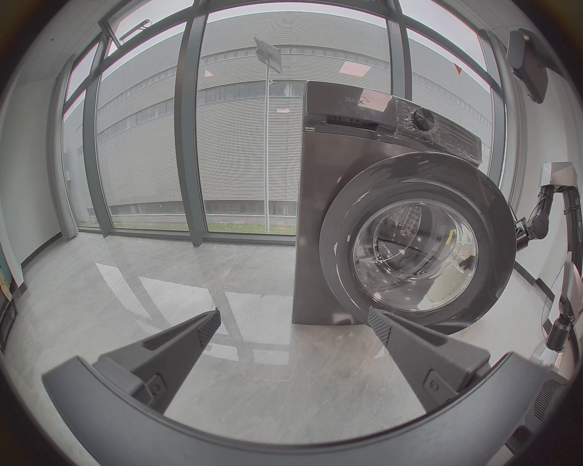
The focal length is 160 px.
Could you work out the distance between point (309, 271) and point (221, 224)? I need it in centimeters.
101.8 centimeters
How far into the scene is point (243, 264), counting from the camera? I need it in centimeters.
101.1 centimeters
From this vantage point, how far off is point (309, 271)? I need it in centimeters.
48.0 centimeters
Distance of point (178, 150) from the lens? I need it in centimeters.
84.8 centimeters
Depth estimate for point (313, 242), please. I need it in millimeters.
433 millimeters
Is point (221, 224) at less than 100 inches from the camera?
Yep
